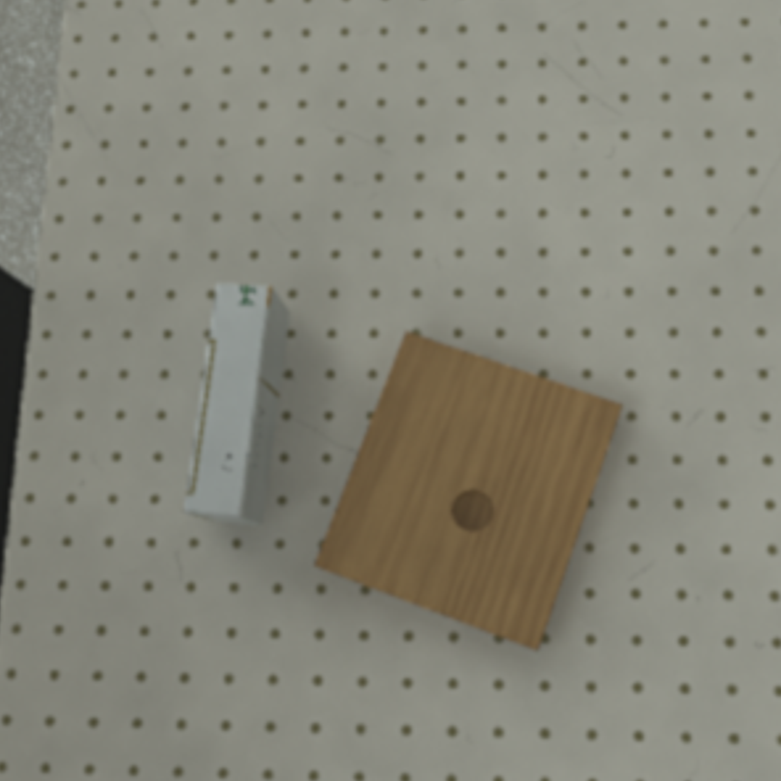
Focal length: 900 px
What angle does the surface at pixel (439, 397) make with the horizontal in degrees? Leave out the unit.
0

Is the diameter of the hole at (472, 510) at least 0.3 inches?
yes

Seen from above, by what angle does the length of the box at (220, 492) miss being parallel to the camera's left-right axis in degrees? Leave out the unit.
84

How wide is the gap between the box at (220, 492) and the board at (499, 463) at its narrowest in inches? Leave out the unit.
0.9

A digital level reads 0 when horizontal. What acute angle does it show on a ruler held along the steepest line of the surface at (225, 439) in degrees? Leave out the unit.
0

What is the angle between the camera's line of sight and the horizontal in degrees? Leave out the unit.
74

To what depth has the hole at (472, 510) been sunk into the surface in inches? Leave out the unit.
0.2

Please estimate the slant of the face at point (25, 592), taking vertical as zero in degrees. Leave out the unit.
90

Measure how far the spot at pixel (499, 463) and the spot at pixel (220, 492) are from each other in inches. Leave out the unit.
3.5

